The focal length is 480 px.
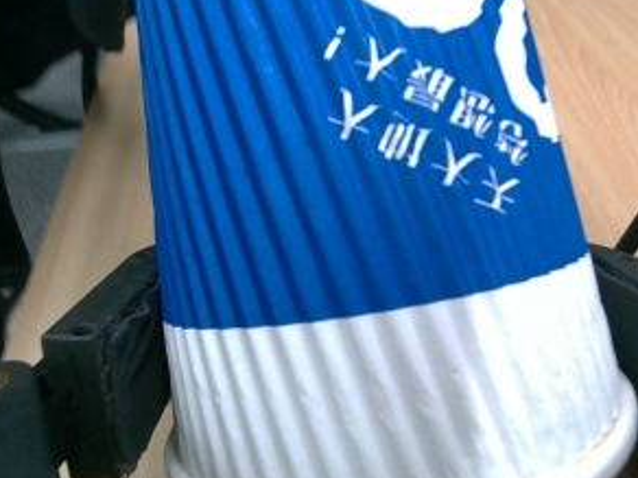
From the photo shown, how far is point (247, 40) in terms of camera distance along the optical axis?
5.2cm

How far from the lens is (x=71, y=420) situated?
0.07 m

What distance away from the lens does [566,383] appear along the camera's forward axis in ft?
0.19

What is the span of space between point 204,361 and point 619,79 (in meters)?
0.37

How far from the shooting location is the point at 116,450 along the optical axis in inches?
2.70

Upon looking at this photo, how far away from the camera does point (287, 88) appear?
5.2cm

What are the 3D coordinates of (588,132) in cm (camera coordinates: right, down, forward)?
(16.7, -6.6, 28.6)

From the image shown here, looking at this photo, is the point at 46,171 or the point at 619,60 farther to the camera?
the point at 46,171

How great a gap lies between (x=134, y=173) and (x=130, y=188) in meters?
0.01

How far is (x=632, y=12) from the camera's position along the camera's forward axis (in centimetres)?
39.2

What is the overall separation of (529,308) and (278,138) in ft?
0.12

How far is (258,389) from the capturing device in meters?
0.06

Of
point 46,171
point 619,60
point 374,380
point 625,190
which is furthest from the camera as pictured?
point 46,171

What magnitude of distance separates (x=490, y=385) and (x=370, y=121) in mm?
34

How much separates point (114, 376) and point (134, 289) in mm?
14

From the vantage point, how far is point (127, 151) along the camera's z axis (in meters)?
0.28

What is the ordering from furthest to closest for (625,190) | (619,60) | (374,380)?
(619,60)
(625,190)
(374,380)

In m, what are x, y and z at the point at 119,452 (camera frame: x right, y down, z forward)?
(-0.029, 0.031, 0.069)

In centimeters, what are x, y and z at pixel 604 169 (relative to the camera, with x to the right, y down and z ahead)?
(16.3, -4.0, 26.4)

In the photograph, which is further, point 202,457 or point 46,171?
point 46,171

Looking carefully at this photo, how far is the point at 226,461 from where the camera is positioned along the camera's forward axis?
2.46 inches

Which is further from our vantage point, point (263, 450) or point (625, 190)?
point (625, 190)

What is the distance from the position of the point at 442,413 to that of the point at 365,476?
0.47 inches
